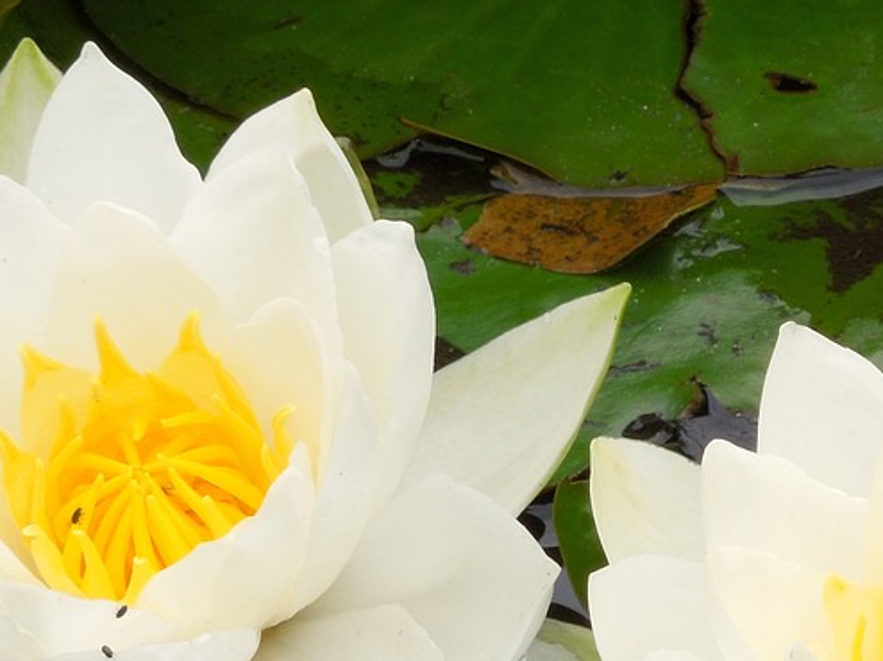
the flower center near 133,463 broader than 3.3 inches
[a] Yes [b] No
b

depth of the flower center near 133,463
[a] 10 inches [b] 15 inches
b

